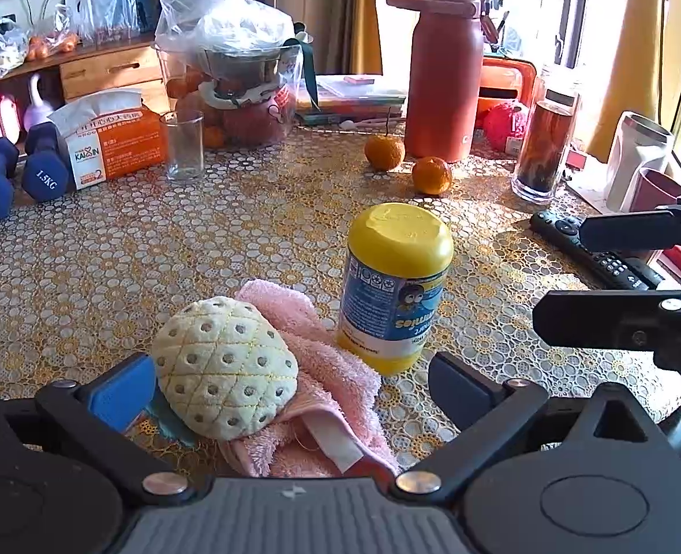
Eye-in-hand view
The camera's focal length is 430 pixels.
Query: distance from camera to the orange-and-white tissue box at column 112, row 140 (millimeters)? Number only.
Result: 449
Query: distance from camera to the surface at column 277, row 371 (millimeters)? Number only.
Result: 214
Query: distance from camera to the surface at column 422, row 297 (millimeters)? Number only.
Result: 242
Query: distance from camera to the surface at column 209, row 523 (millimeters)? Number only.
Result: 53
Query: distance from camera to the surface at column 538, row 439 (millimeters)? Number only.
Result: 78
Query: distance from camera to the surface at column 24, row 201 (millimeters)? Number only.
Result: 427
